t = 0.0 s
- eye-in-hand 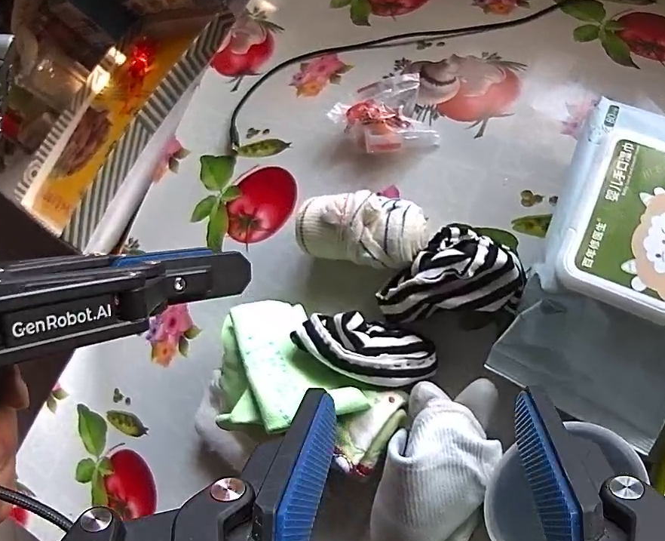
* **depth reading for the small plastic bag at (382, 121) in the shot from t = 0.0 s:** 30.6 cm
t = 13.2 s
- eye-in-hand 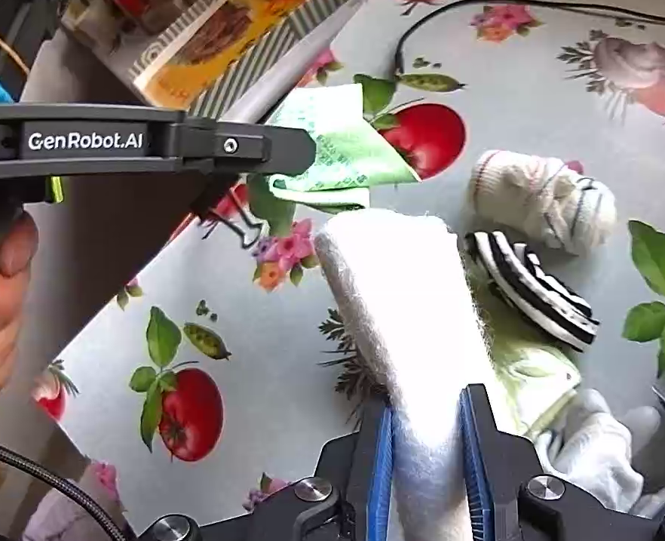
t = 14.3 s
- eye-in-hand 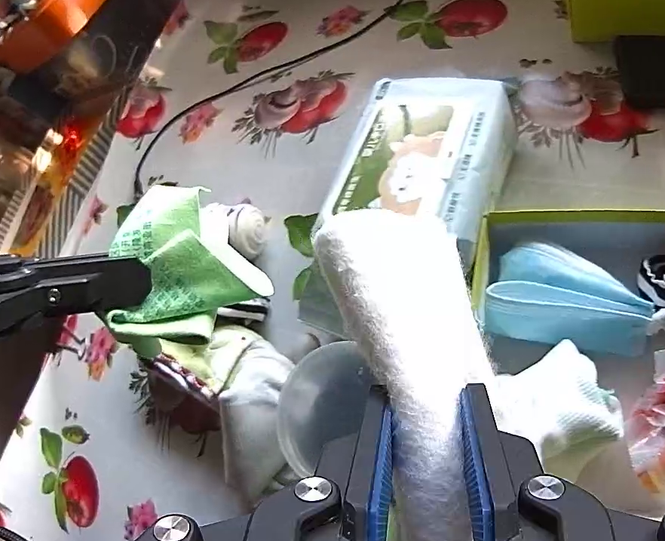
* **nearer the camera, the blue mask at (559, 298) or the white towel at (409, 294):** the white towel
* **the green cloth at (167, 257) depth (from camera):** 17.0 cm
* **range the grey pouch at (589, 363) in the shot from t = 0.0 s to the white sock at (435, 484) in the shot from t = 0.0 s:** 9.1 cm
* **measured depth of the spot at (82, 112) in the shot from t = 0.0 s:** 59.7 cm
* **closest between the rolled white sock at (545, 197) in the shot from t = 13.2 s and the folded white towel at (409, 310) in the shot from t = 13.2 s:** the folded white towel
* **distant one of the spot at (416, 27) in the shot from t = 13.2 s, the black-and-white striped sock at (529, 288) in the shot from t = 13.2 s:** the spot at (416, 27) in the shot from t = 13.2 s
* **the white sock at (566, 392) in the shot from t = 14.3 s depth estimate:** 17.5 cm
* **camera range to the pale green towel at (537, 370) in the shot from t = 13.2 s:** 18.9 cm
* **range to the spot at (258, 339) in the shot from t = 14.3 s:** 28.9 cm
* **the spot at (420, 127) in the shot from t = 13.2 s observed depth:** 31.4 cm
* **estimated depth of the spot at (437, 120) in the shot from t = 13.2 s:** 31.0 cm
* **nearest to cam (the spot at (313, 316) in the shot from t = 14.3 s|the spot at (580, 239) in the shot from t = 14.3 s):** the spot at (580, 239) in the shot from t = 14.3 s
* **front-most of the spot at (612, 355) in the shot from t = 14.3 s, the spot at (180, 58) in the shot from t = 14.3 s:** the spot at (612, 355) in the shot from t = 14.3 s
